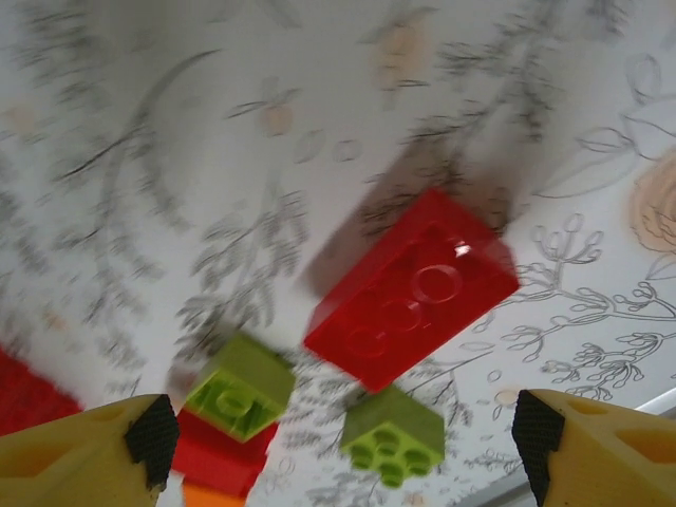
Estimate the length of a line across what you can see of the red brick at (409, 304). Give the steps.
Actual size ≈ 6.5 cm
Edges: (346, 373), (485, 224)
Size in the image = √((485 - 346)² + (373 - 224)²) = 204 px
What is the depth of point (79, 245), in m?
0.16
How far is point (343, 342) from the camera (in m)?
0.13
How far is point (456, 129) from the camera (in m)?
0.11
